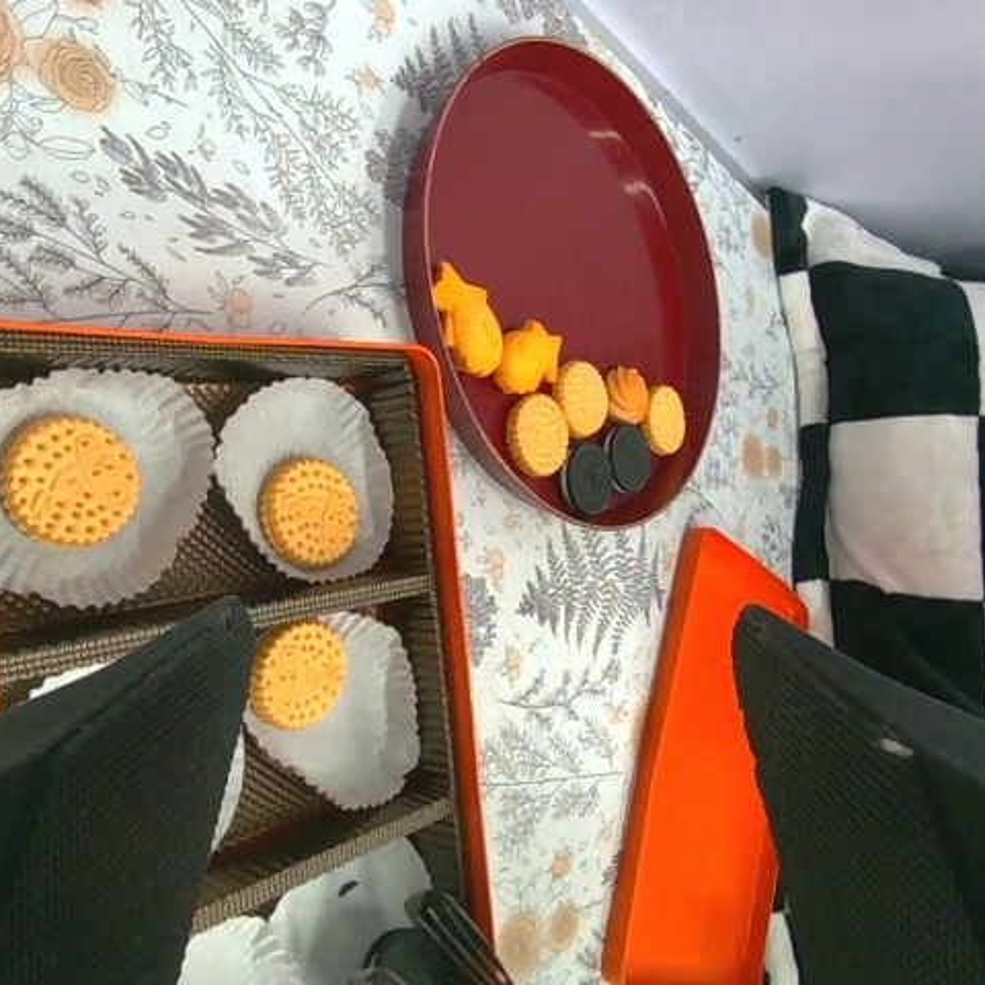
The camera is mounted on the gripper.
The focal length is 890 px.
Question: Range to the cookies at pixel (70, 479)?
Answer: It's about 31.6 cm away.

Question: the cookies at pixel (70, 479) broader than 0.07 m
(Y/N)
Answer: N

